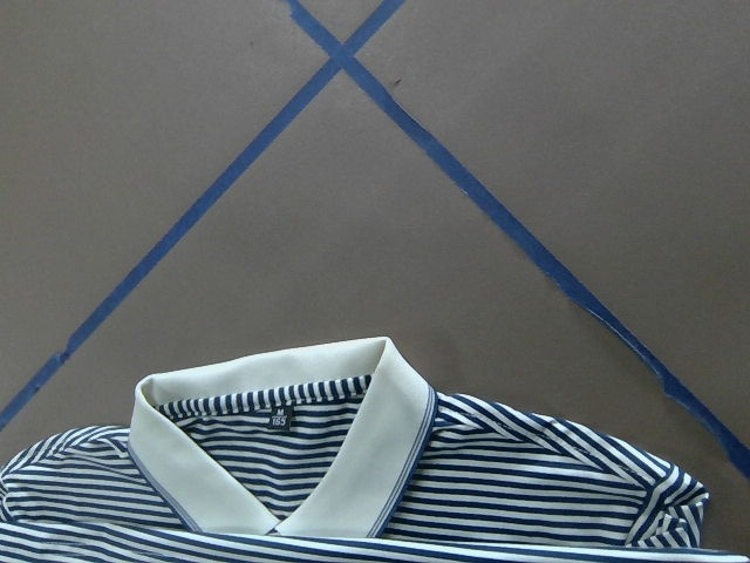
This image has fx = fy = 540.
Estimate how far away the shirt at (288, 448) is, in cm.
32.5
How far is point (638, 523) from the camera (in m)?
0.259
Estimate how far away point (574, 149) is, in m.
0.288
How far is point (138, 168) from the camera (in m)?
0.357
